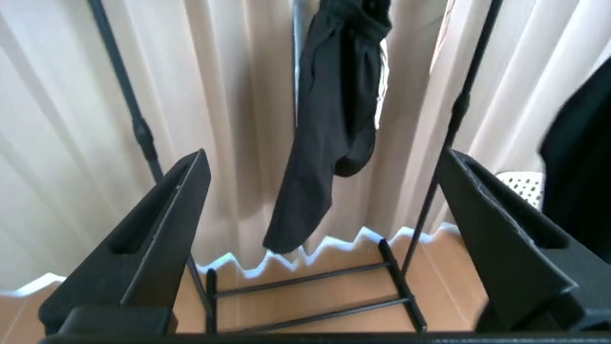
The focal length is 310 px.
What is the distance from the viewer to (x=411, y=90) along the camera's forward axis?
38.30 inches

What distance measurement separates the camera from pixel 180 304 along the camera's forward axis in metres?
1.254

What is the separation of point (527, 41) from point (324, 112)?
2.573 ft

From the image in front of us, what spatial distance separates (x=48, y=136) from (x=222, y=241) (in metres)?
0.695

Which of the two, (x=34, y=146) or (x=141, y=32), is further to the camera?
(x=34, y=146)

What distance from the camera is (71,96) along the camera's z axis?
0.814 metres

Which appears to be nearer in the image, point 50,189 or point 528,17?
point 528,17

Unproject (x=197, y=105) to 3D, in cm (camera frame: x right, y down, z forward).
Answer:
(-29.7, -18.5, 88.6)

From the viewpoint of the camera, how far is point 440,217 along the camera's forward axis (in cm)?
139.3

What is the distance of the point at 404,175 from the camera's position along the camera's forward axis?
1.166 m

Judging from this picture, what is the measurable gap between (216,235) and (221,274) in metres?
0.212

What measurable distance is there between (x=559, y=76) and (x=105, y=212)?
1611 mm

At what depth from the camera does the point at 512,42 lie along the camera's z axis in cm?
89.1

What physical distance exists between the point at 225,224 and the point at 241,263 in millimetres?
220

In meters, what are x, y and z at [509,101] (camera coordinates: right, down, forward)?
(0.708, -0.236, 1.065)

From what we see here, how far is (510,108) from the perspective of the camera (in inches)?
42.50

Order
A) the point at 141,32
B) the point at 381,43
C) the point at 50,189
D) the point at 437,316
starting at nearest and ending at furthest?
1. the point at 381,43
2. the point at 141,32
3. the point at 50,189
4. the point at 437,316

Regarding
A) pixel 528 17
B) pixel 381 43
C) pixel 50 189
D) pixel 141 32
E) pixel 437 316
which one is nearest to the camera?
pixel 381 43

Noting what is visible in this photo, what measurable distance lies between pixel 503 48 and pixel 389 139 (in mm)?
429

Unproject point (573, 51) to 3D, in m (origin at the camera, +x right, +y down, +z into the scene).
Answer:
(0.838, -0.370, 0.964)

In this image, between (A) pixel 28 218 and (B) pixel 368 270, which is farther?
(B) pixel 368 270

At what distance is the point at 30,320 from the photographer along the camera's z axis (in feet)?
4.024

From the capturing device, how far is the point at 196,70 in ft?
2.708
